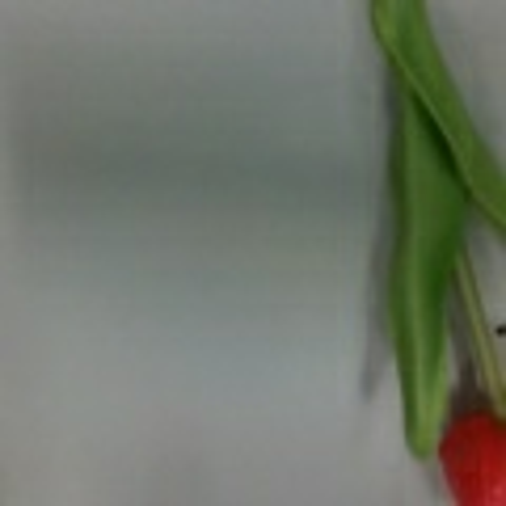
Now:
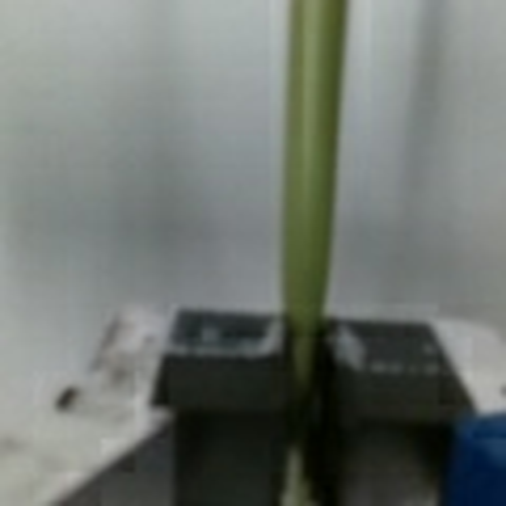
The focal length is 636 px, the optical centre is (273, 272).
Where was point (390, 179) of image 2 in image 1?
out of view
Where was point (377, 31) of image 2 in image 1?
out of view
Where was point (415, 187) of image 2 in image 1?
out of view
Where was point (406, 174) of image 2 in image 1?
out of view
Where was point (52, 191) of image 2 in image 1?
out of view
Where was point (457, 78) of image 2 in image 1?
out of view
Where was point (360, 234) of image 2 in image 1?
out of view
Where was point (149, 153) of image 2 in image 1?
out of view
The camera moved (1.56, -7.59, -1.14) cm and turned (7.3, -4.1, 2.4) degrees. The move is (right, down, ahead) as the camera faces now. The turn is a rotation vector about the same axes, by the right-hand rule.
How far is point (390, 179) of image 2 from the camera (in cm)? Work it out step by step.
Match in image 1: out of view, so can't triangulate
Estimated depth ≈ 12.8 cm
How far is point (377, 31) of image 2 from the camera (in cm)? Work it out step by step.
Match in image 1: out of view, so can't triangulate
Estimated depth ≈ 12.1 cm
